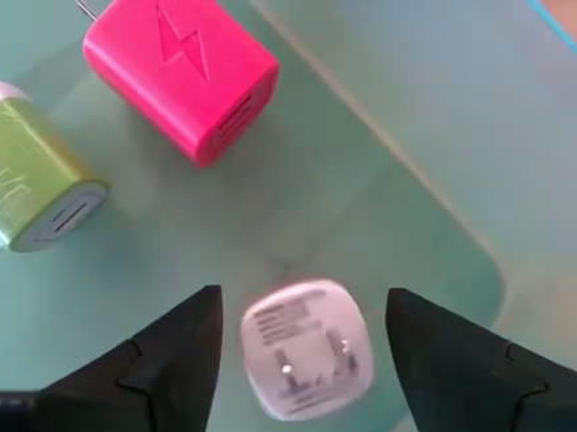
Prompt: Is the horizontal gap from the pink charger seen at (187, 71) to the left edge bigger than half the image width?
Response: No.

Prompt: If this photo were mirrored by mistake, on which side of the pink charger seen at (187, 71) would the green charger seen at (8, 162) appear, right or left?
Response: Right.

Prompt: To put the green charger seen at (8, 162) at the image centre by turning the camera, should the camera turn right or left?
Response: Left.

